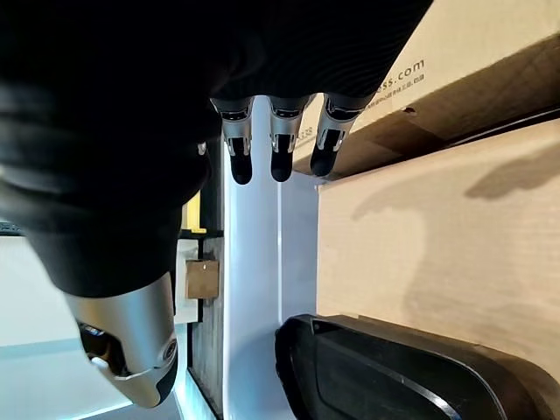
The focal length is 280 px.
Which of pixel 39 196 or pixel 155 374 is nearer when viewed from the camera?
pixel 39 196

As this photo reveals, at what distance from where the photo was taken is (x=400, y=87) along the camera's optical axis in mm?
211

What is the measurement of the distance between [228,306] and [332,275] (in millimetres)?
146

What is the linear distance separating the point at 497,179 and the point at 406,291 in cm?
11.6

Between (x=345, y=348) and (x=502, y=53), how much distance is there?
260mm

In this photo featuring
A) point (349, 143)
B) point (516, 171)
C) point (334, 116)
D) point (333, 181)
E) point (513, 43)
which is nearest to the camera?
point (334, 116)

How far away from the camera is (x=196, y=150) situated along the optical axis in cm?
6.1

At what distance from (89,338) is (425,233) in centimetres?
24.8

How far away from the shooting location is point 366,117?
0.774ft

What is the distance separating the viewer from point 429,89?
0.631ft

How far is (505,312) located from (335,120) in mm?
184

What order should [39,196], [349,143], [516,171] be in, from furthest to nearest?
[349,143] → [516,171] → [39,196]

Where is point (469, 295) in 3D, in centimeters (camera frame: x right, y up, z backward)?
(15.5, -5.5, -20.9)

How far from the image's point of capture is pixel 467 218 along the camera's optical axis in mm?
210

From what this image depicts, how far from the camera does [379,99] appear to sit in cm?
22.5

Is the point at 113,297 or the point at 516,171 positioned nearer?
the point at 113,297

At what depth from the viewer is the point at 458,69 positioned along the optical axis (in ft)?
0.580

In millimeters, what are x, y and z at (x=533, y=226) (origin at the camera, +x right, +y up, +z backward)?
(172, -2, -175)

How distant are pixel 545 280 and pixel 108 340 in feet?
0.777

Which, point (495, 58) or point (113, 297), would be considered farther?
point (495, 58)

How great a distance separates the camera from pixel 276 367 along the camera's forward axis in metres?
0.370

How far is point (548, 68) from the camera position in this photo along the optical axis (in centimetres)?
15.9

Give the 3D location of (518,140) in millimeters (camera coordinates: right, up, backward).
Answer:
(170, 55, -183)
